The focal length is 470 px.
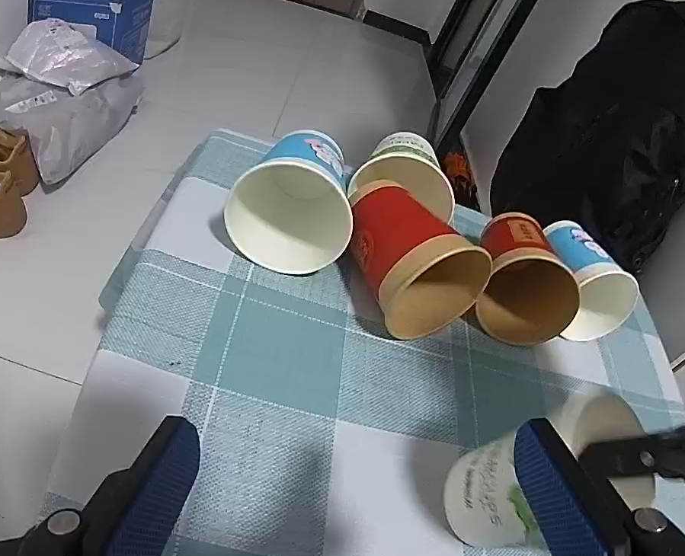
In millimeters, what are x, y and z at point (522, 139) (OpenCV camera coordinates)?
(267, -211, 647)

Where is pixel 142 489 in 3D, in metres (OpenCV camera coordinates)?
(-0.039, 0.040, 0.078)

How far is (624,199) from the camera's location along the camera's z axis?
465mm

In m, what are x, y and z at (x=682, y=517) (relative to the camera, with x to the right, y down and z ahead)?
(0.243, 0.167, 0.237)

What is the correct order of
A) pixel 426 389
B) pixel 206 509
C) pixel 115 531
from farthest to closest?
1. pixel 426 389
2. pixel 206 509
3. pixel 115 531

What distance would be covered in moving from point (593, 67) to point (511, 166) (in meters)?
0.201

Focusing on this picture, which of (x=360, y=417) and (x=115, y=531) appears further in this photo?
(x=360, y=417)

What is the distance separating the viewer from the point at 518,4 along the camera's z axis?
80.3 centimetres

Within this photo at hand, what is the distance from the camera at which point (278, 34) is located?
5.462 feet

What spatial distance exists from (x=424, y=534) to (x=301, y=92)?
137.6 cm

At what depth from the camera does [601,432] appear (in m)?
0.174

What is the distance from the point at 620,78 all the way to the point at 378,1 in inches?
77.23

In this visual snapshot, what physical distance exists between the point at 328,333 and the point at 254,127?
3.334 feet

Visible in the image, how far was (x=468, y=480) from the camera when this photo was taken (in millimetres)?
179

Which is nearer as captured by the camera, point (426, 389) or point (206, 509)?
point (206, 509)

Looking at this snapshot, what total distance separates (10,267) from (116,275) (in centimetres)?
34.9

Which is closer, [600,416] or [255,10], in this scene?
[600,416]

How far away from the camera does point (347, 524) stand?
0.185 m

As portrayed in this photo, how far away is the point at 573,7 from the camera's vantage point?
83.8cm

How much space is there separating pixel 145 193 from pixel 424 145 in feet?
2.296

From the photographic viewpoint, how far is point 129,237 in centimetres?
78.4

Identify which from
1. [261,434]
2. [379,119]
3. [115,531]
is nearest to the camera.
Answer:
[115,531]

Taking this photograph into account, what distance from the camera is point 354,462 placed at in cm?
20.7
